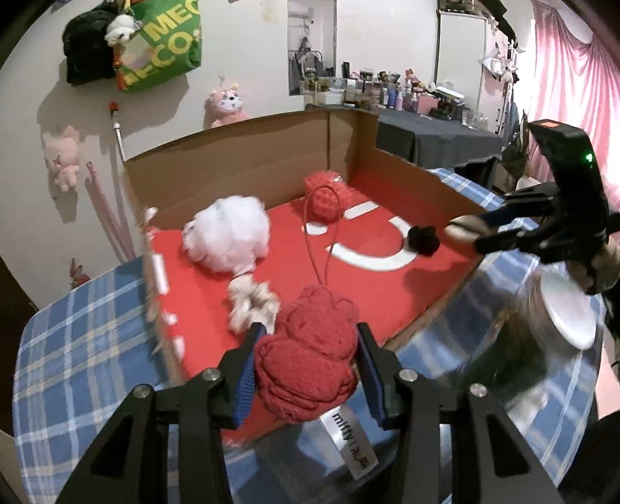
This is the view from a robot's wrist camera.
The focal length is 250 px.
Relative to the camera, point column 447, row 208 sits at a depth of 30 centimeters.
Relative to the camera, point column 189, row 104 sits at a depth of 82 centimeters.
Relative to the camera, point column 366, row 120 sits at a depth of 35 centimeters.
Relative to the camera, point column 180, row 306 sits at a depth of 19 centimeters.
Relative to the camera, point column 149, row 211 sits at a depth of 22 centimeters.
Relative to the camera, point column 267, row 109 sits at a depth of 104 centimeters.
